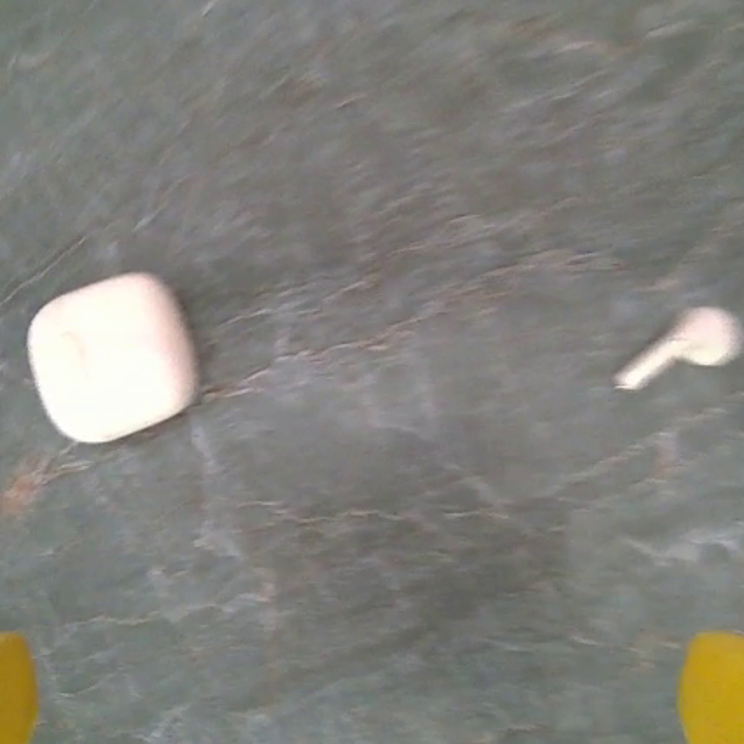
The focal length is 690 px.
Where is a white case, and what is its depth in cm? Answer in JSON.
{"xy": [114, 357], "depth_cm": 19.4}
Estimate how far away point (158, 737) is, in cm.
20.5
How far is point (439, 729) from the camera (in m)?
0.195
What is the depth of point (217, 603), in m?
0.205
